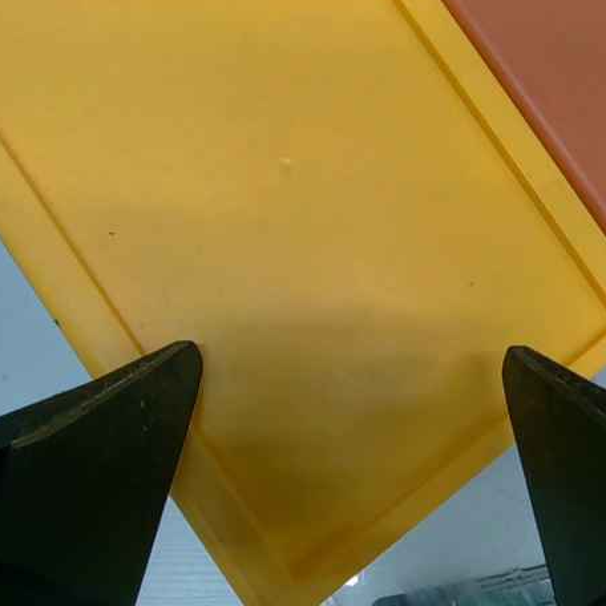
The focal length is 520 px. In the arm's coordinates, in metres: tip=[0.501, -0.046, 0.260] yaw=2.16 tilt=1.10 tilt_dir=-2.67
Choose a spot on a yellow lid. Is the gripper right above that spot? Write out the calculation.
Yellow lid: pixel (273, 166)
Going straight down, the gripper lands at: (344, 357)
Offset right in the picture ≈ -0.024 m
Offset up in the picture ≈ 0.060 m
Picture right, in the arm's axes = (cos(yaw), sin(yaw)) = (cos(2.16), sin(2.16)) = (-0.556, 0.831)
Picture up, in the arm's axes = (-sin(yaw), cos(yaw)) = (-0.831, -0.556)
Move = offset right * picture right + offset up * picture up = -0.024 * (-0.556, 0.831) + 0.060 * (-0.831, -0.556) = (-0.037, -0.053) m
Target = tip + move = (0.501, -0.046) + (-0.037, -0.053) = (0.464, -0.099) m
Distance to move = sqrt((-0.037)^2 + (-0.053)^2) = 0.065 m
Lined up (within 0.02 m)? 0.065 >= 0.02, so no
